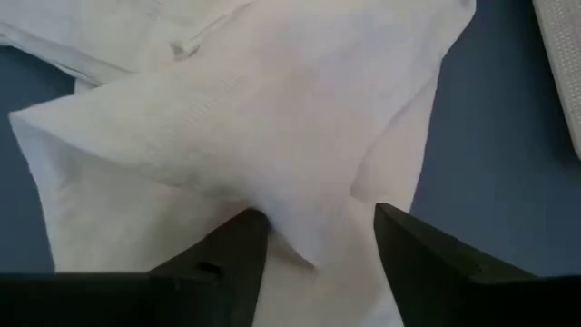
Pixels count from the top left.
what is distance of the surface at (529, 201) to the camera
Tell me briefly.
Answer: 23.8 cm.
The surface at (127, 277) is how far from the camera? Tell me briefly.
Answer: Its depth is about 3.5 cm.
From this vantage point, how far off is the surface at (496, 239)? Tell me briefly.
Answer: Around 22.3 cm.
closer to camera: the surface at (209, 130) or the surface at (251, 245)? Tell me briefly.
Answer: Pretty sure it's the surface at (251, 245).
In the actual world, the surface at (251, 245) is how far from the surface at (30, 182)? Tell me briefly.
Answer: Looks like 14.7 cm.
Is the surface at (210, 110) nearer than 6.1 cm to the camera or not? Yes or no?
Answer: no
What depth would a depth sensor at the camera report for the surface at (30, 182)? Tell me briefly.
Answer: I'd estimate 15.2 cm.
